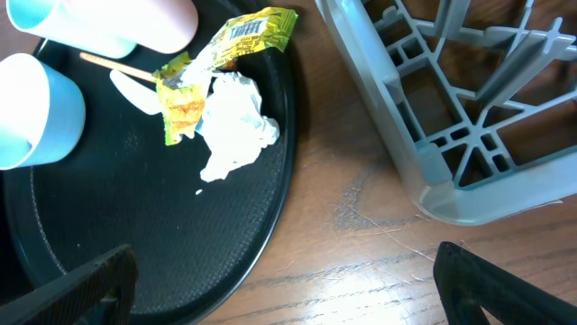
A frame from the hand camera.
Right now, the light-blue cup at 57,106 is 11.9 in from the gripper tips.
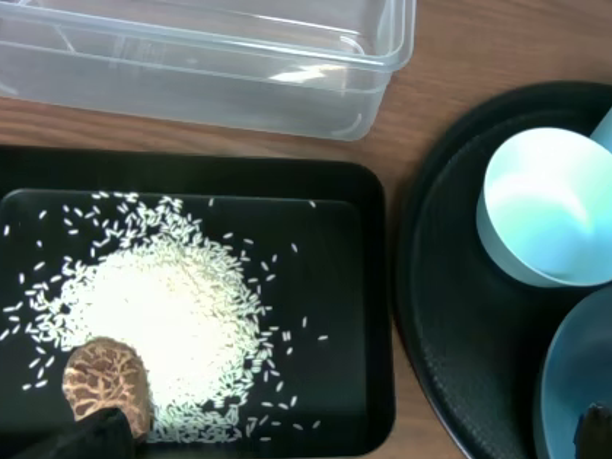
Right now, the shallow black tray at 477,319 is 10.1 in from the gripper tips.
